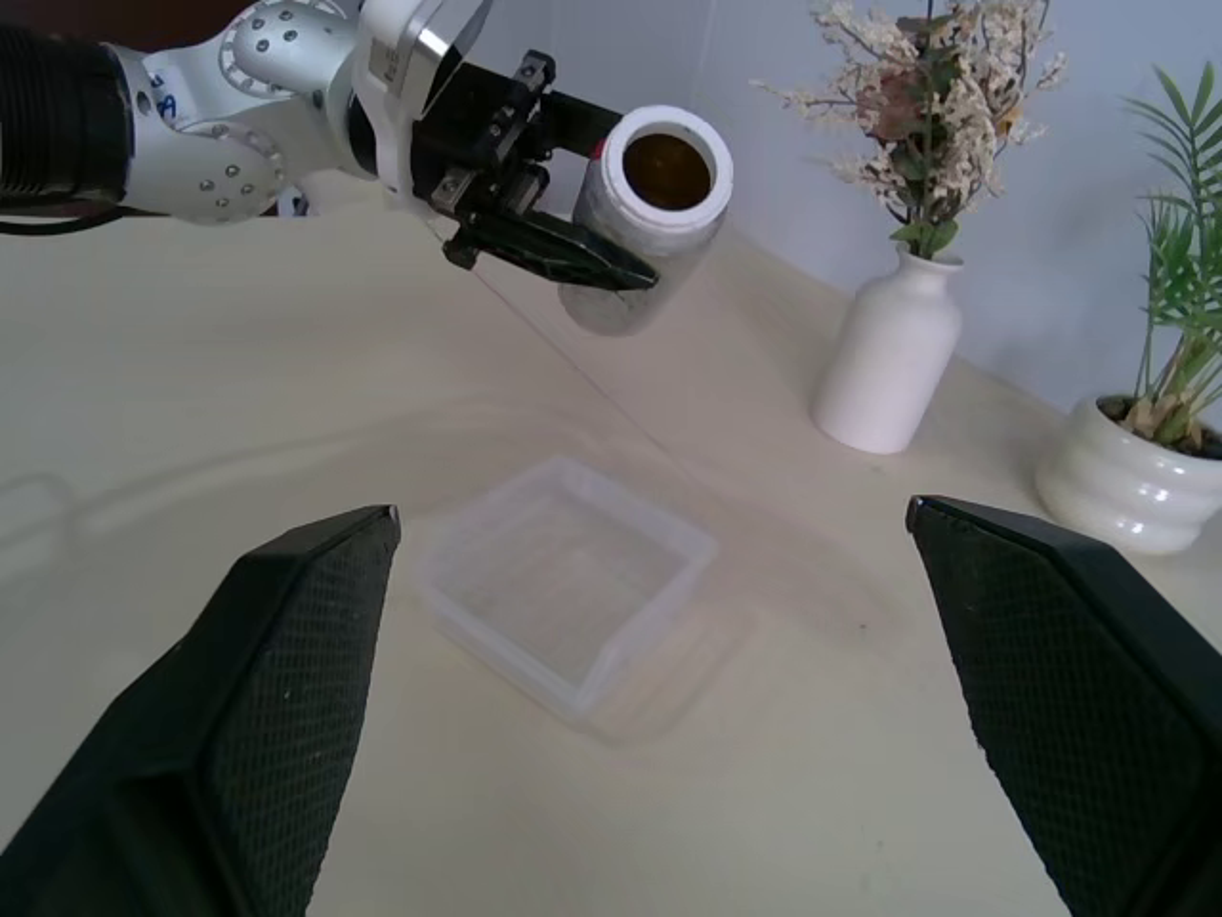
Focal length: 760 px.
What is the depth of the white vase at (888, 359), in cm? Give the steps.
Actual size ≈ 14.0 cm
Endpoints: (850, 446), (931, 263)
Apparent size = √((931 - 850)² + (446 - 263)²) = 200 px
Distance from the camera = focal length · actual size / apparent size = 760 · 14.0 / 200 = 53.2 cm
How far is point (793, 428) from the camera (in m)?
0.569
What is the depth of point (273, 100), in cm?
29.2
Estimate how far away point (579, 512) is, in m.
0.433
